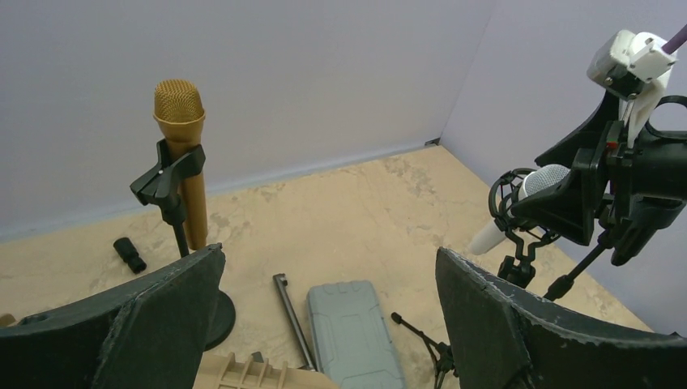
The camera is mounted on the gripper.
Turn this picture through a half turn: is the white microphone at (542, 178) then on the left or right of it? left
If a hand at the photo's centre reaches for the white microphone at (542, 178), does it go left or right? right
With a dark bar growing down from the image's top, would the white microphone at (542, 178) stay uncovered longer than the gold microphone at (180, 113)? yes
